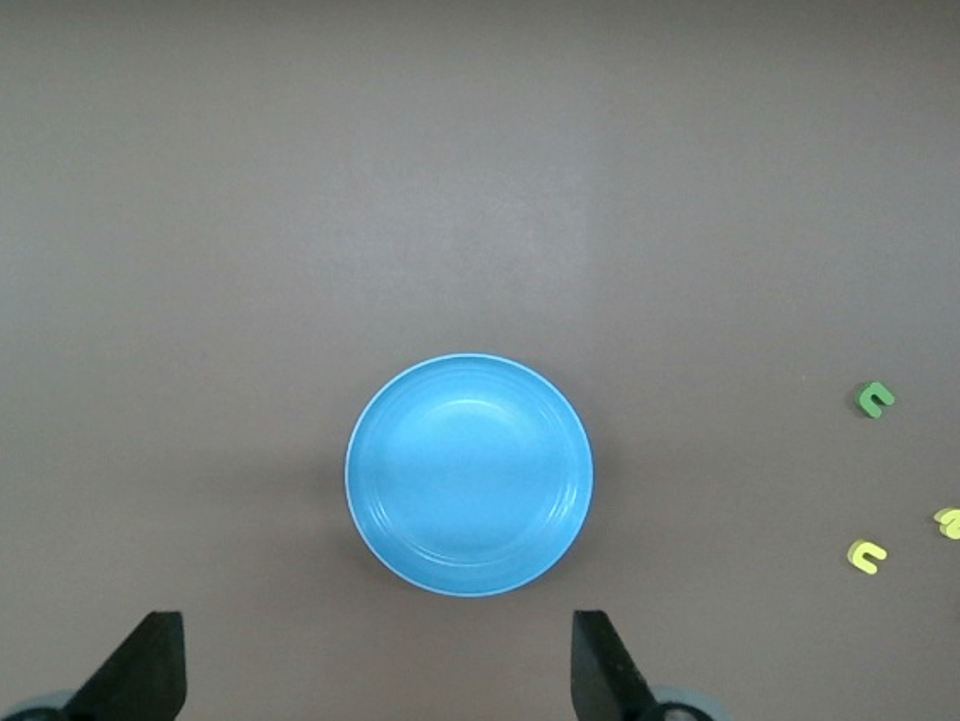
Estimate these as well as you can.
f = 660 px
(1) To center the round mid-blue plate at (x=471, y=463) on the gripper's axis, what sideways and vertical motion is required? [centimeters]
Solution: Go 5.0 cm right and 4.2 cm down.
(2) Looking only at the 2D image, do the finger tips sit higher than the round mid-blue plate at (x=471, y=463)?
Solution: No.
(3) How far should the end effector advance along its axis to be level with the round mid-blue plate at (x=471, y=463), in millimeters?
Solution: The round mid-blue plate at (x=471, y=463): 374 mm.
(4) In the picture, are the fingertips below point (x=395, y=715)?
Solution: No.
